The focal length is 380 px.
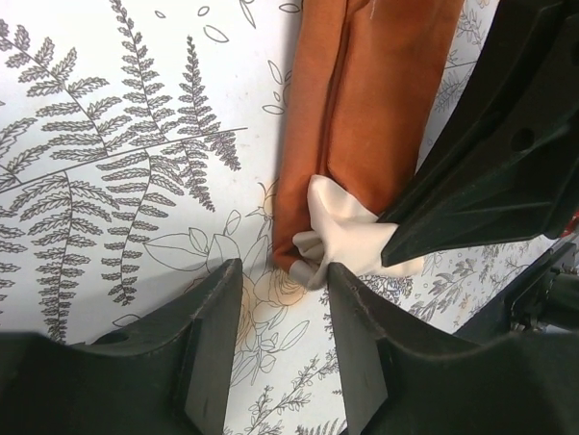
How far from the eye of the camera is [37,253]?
11.0 centimetres

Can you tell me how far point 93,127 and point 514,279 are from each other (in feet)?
1.32

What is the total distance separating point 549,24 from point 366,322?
0.450 ft

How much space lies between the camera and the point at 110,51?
114mm

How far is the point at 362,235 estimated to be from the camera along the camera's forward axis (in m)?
0.17

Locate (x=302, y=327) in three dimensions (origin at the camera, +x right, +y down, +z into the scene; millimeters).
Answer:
(7, 55, 189)

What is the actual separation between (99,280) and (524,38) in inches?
6.96

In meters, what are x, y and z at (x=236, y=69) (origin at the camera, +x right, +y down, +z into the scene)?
(-0.020, -0.055, 0.141)

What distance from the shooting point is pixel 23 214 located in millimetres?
106

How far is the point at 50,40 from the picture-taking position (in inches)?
4.09

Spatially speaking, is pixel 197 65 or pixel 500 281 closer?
pixel 197 65

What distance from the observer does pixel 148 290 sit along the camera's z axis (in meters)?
0.13

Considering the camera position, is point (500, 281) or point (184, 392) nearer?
point (184, 392)

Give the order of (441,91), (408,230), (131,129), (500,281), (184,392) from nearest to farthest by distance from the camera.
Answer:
(184,392), (131,129), (408,230), (441,91), (500,281)

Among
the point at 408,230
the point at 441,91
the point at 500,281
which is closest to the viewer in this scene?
the point at 408,230

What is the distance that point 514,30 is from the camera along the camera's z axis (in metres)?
0.15

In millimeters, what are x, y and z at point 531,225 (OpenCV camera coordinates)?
(119, 4, 183)

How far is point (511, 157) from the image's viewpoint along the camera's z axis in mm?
149

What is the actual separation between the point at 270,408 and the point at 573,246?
482 millimetres

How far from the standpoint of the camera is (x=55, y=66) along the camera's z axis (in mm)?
105

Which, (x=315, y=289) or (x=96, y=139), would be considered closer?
(x=96, y=139)

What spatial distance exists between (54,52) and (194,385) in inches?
3.83

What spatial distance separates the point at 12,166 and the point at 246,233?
0.08 meters
